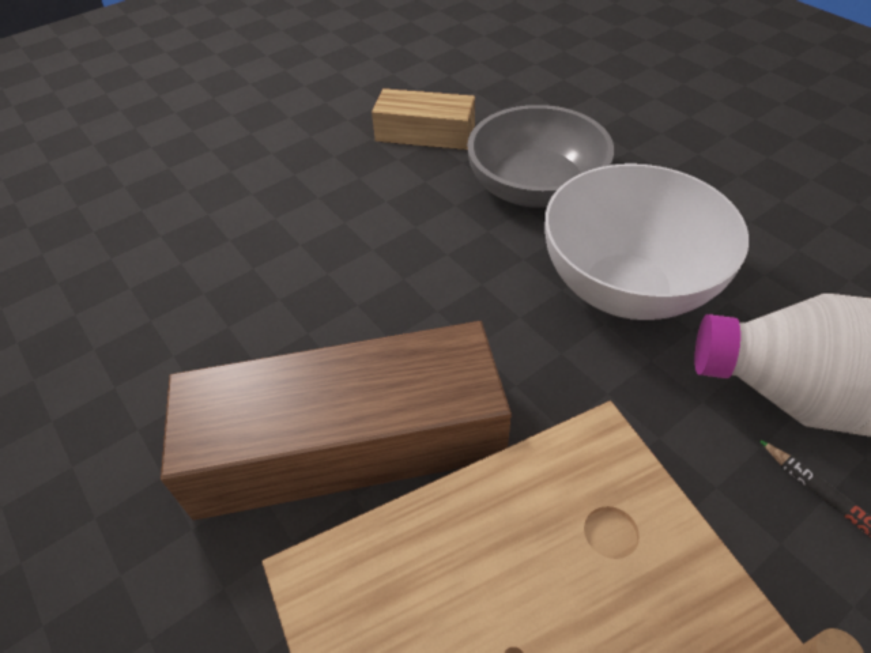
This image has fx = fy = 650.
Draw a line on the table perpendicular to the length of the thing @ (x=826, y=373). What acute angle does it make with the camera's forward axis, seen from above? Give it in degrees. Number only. 12
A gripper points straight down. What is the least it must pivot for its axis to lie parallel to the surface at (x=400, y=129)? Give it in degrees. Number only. 0
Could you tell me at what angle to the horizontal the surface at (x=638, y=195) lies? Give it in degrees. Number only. 67
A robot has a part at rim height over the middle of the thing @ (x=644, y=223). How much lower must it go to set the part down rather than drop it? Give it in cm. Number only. 5
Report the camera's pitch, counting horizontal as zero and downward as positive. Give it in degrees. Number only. 50
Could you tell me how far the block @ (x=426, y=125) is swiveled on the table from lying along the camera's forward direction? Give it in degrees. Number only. 76
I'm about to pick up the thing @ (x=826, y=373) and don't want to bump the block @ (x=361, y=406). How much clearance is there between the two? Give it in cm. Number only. 10
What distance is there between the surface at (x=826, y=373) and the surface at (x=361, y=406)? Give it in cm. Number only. 21
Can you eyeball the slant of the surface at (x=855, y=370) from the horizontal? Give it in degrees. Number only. 45
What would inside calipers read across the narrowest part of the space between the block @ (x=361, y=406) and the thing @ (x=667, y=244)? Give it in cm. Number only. 6
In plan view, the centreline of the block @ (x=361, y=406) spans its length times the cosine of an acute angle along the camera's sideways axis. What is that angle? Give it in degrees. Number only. 11
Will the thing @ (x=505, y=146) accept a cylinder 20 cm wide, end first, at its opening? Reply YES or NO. NO
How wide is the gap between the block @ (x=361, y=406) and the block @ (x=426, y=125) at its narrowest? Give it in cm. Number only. 20
